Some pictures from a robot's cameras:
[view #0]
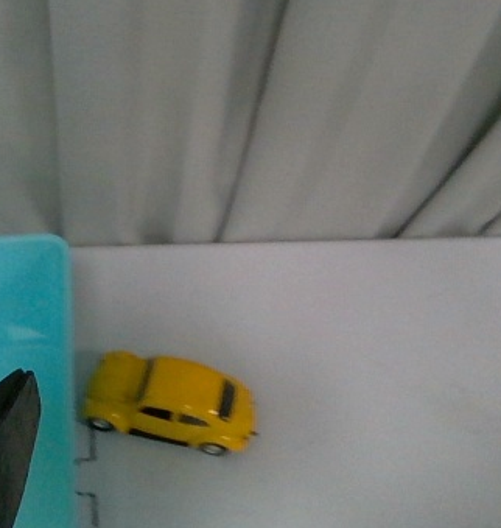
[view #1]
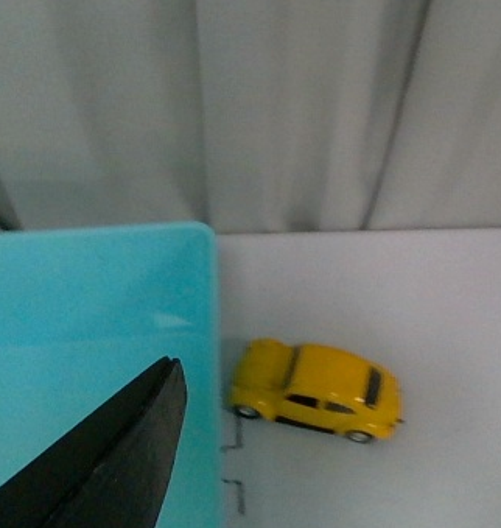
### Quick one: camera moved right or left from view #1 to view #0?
right

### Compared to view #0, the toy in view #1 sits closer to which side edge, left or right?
right

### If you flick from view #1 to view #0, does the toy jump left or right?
left

